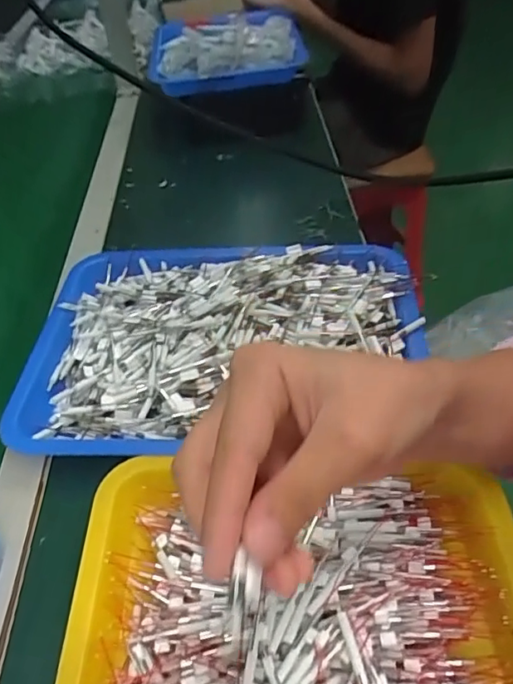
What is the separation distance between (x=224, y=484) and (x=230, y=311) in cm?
29.7

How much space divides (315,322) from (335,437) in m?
0.264

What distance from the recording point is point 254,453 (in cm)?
17.9

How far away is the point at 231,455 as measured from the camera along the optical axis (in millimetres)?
176

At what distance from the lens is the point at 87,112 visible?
1.195 metres

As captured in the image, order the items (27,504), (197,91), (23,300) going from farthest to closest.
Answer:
(23,300), (197,91), (27,504)

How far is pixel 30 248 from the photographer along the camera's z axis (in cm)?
130.7

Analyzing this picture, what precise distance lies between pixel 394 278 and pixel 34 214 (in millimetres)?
1027

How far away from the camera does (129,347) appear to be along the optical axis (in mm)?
450

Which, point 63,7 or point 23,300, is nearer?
point 23,300

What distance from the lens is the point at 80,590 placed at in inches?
11.88

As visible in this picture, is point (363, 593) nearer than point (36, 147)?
Yes

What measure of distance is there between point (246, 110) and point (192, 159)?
103mm

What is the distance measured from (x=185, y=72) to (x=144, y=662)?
0.749 metres

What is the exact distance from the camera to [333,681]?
0.884 ft

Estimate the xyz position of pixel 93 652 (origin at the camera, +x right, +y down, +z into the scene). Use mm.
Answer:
(-91, 173, 283)

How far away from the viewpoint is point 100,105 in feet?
3.880

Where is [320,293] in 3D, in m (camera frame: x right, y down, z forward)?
(0.052, -0.039, 0.476)

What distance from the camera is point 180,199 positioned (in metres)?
0.839

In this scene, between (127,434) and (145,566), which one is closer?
(145,566)

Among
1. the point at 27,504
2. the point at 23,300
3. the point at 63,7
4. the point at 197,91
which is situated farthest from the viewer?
the point at 63,7

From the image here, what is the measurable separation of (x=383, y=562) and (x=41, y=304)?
4.136ft

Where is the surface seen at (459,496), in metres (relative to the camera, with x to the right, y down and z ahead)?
(0.130, 0.100, 0.356)
